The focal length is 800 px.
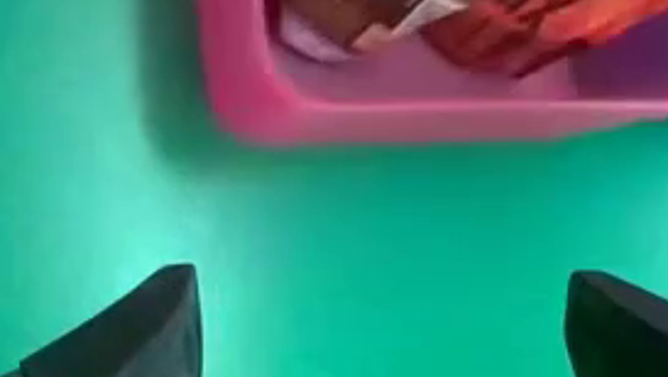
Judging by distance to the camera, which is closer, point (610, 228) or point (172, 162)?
point (172, 162)

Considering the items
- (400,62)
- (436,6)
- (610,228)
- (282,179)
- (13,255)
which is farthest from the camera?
(610,228)

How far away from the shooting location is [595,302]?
10.1 centimetres

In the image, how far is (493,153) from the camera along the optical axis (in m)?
0.327

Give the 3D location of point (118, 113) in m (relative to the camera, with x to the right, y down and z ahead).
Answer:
(-0.071, -0.025, 0.262)

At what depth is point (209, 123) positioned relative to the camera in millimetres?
275

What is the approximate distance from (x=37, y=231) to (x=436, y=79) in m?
0.162

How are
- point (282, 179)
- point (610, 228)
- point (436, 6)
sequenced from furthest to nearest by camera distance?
point (610, 228) > point (282, 179) > point (436, 6)

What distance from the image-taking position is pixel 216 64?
10.33 inches

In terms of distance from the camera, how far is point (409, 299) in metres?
0.295

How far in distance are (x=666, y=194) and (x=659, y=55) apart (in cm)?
8.3

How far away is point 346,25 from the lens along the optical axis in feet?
0.899

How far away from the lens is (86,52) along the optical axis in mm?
261

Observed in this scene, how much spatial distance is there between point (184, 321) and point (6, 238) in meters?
0.167

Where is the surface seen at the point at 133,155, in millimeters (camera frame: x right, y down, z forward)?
(-66, -11, 261)

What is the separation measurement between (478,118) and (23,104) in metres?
0.146

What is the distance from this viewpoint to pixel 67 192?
0.249 meters

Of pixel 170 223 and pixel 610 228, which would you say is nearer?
pixel 170 223

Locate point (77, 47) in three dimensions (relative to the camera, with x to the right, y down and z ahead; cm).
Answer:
(-8.5, -4.7, 26.0)

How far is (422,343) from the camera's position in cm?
29.3

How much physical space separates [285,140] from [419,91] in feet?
0.228

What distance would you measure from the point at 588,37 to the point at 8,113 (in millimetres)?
205

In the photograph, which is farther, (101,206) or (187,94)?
(187,94)
